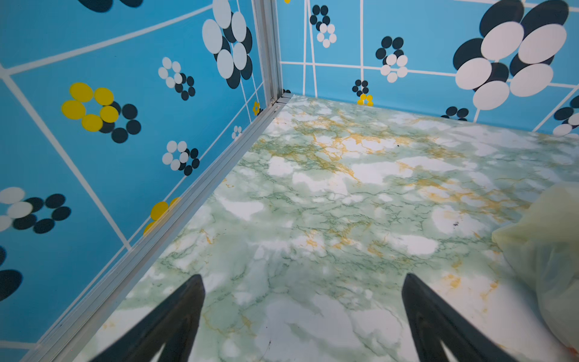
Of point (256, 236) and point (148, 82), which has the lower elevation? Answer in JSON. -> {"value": "point (256, 236)"}
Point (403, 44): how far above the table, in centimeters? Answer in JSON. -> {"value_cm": 10.8}
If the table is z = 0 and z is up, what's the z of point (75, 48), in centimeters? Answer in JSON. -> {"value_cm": 17.2}
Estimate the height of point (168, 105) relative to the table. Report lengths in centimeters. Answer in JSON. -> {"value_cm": 8.8}
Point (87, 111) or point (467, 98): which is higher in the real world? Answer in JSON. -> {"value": "point (87, 111)"}
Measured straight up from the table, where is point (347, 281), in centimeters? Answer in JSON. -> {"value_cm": 0.0}
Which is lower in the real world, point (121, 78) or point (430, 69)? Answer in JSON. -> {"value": "point (430, 69)"}
